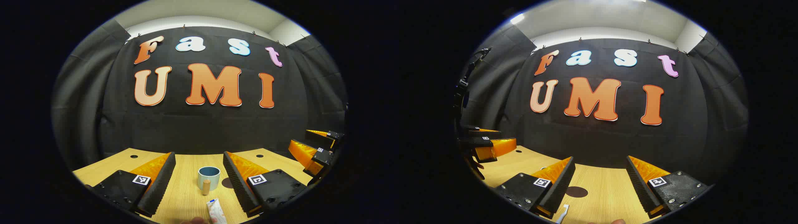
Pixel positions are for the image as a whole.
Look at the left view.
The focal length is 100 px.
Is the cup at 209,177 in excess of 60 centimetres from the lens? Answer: Nope.
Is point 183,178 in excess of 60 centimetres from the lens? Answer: Nope.
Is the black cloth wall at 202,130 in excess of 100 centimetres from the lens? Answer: Nope.
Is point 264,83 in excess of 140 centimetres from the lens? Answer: Nope.
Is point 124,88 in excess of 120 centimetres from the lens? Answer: Nope.
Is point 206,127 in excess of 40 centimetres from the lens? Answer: Yep.
